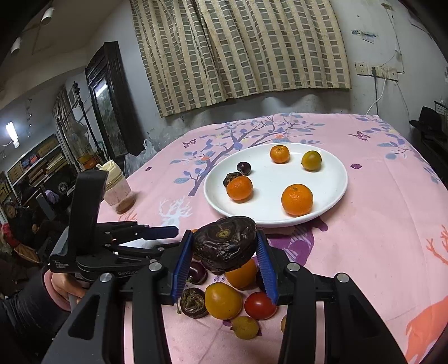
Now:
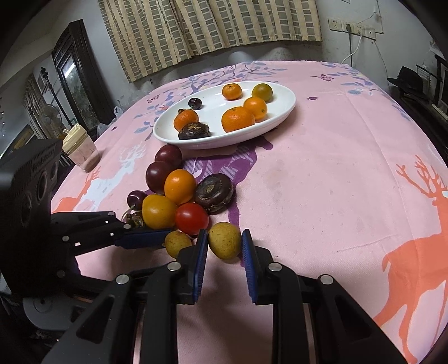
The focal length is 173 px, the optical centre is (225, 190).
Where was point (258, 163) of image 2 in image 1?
[315, 246]
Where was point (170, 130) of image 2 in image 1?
[219, 192]
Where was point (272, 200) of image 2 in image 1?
hidden
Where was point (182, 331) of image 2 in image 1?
out of view
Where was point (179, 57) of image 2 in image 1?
[213, 98]
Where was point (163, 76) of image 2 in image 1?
[195, 115]
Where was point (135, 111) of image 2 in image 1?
[170, 153]
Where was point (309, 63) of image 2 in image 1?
[344, 117]
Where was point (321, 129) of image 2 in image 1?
[368, 208]
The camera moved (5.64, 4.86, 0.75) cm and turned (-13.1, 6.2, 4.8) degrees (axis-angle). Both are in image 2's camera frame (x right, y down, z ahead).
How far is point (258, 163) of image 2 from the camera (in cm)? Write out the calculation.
Same point in image 1: (315, 246)
Lens distortion: too large to triangulate
Depth by eye: about 19.9 cm
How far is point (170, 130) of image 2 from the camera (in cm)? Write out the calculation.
Same point in image 1: (219, 192)
Lens distortion: too large to triangulate
Depth by eye: about 29.7 cm
